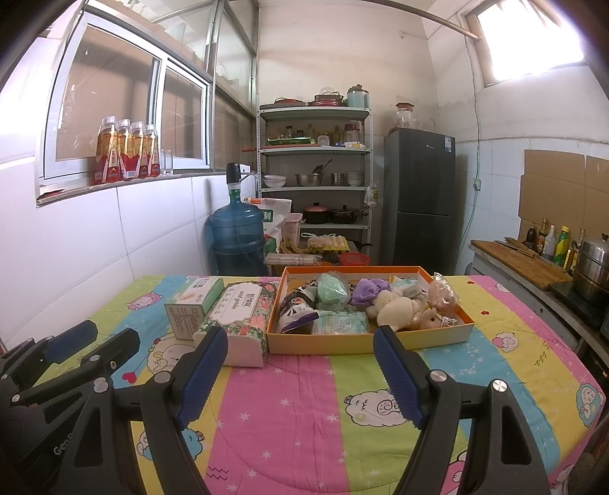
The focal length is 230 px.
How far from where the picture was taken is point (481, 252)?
92.9cm

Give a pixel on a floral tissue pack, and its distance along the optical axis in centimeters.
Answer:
(240, 320), 26.9 centimeters

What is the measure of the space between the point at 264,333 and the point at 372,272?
0.297 metres

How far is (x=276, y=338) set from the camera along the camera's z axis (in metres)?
0.279

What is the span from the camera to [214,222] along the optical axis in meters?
1.029

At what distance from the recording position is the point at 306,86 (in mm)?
1854

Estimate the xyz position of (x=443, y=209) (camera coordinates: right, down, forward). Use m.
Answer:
(1.242, -0.499, 1.738)

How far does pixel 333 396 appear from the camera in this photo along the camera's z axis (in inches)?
8.83

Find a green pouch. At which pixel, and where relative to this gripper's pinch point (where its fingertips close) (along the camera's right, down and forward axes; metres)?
(332, 293), offset (0.042, 0.003, 0.198)

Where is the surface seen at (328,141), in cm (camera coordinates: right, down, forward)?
(25.3, -118.0, 199.0)

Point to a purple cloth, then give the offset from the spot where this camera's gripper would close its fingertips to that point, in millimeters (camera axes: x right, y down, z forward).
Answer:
(367, 289), offset (91, -3, 185)

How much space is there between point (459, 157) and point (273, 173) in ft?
6.165

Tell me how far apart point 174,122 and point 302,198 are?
155.8cm

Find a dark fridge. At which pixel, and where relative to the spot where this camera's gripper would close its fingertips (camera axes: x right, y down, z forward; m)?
(419,198), offset (0.982, -0.601, 1.593)

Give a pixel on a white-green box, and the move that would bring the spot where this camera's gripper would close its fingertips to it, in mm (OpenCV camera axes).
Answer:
[192, 307], offset (-149, 19, 161)

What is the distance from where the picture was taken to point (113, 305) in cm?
39.4

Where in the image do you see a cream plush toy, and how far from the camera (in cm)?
(400, 308), 27.8 cm

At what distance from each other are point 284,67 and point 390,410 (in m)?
2.744

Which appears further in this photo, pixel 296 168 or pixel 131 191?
pixel 296 168

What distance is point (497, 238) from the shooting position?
1.329 metres

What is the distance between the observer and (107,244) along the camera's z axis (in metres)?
0.433

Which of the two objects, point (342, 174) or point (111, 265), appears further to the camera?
point (342, 174)

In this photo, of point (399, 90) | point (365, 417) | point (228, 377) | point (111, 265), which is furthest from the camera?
point (399, 90)
